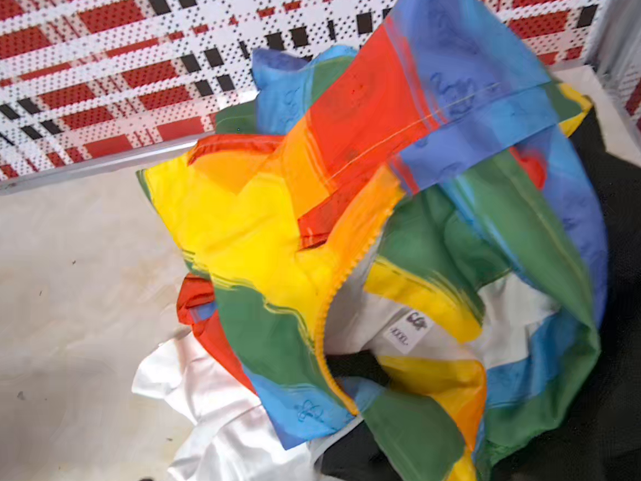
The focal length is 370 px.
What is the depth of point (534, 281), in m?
0.172
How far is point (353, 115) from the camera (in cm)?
17.8
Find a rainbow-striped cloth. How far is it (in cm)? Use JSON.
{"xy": [452, 276], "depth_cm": 18.0}
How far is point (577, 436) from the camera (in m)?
0.181
